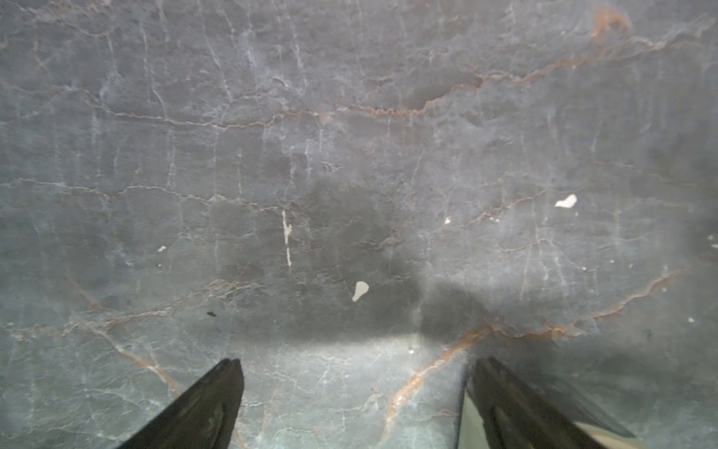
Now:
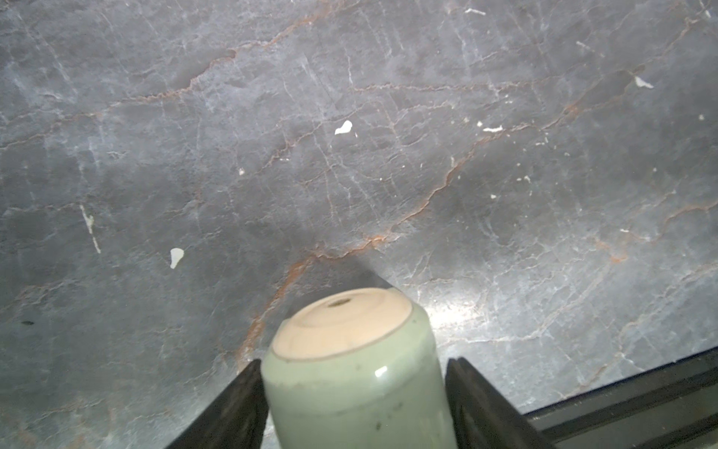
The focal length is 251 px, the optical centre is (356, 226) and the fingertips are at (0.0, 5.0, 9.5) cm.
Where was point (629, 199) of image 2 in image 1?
out of view
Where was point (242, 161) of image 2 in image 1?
[452, 209]
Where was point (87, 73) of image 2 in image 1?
[322, 64]
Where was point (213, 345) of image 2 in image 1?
[371, 385]
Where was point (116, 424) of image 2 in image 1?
[268, 428]
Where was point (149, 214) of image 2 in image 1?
[346, 240]
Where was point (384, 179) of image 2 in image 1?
[588, 270]
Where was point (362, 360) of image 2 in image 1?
out of view
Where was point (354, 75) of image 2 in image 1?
[599, 143]
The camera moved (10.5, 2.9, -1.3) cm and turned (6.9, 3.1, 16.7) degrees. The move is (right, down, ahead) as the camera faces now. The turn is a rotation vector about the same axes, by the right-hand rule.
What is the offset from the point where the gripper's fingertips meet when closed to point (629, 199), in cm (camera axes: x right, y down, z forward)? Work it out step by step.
In image 1: out of view, so can't triangulate
Depth by eye ≈ 17.8 cm
Right of the camera ≈ 19.5 cm
Down from the camera ≈ -1.8 cm
Offset = (right, down, depth) - fingertips = (19.5, -1.8, 17.8) - (0.0, 5.0, 9.5) = (19.5, -6.8, 8.3) cm
Between the fingers? no
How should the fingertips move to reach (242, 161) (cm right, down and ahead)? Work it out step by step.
In image 1: (452, 209)
Lens distortion: small
Without the rotation = (452, 209) rotated by (-6.9, -3.1, -16.7) degrees = (432, 215)
Disparity in x = 432 - 242 = 190 px
Pixels from centre = 432 - 356 = 76 px
Depth = (focal length · move right - pixels from centre · move ahead) / disparity = (251 · 10.5 - 76 · (-1.3)) / 190 = (2635.5 - (-98.8)) / 190 = 2734.3 / 190 = 14.4 cm
Right of the camera ≈ -6.5 cm
Down from the camera ≈ -3.5 cm
Offset = (right, down, depth) - fingertips = (-6.5, -3.5, 14.4) - (0.0, 5.0, 9.5) = (-6.5, -8.5, 4.9) cm
Between the fingers? no
